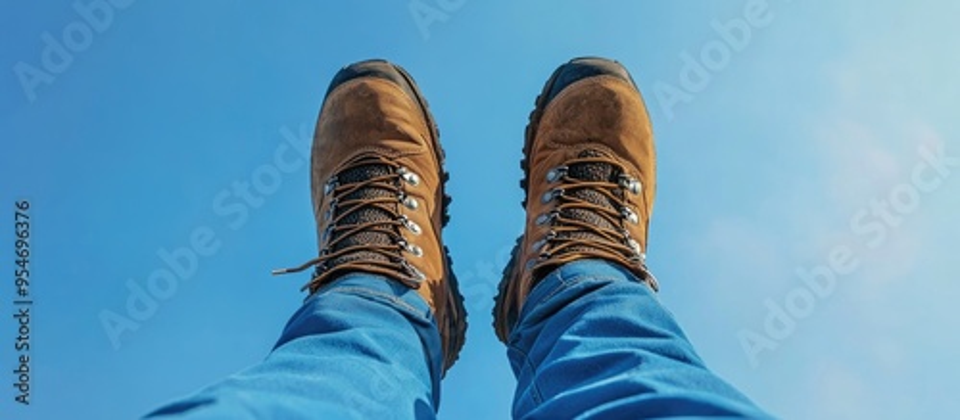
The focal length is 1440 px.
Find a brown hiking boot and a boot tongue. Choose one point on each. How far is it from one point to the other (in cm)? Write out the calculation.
Brown hiking boot: pixel (384, 190), depth ~ 128.9 cm
Boot tongue: pixel (361, 213), depth ~ 125.7 cm
Offset across the image ~ 2.7 cm
Depth offset = 128.9 - 125.7 = 3.2 cm
Distance = sqrt(offset across the image**2 + depth offset**2) = sqrt(2.7**2 + 3.2**2) = 4.2 cm
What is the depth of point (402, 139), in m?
1.35
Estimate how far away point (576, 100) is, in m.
1.37
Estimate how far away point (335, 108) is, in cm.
137.2
